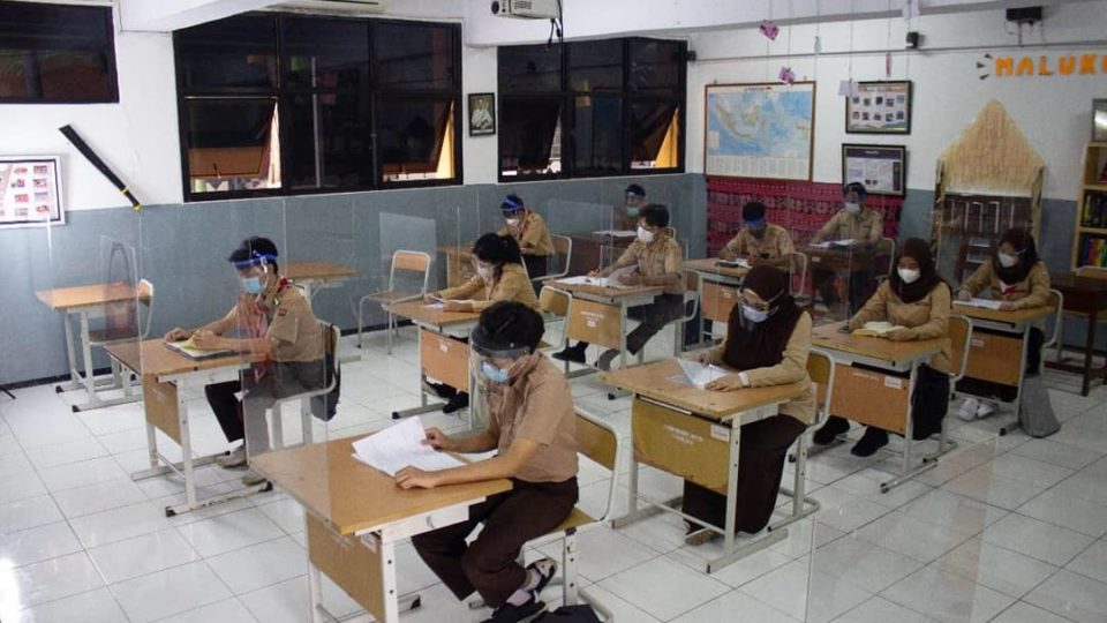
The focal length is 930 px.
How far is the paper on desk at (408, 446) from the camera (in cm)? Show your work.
Endpoints: (352, 443), (465, 463)
Real span ≈ 37.0 cm
Span in pixels = √((465 − 352)² + (463 − 443)²) = 115 px
Depth = focal length × real span / span in pixels = 930 × 37.0 / 115 = 299.2 cm
